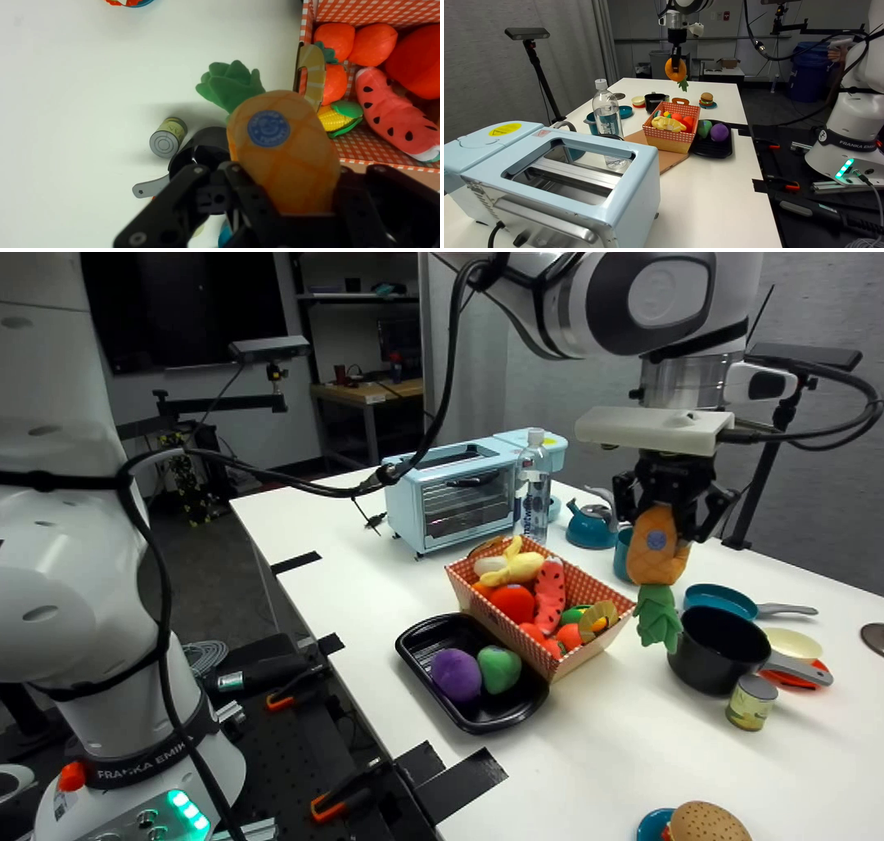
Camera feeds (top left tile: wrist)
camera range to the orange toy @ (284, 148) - 122 mm
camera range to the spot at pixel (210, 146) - 332 mm
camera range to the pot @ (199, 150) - 345 mm
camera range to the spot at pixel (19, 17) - 380 mm
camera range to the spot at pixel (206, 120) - 410 mm
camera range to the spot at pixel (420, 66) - 282 mm
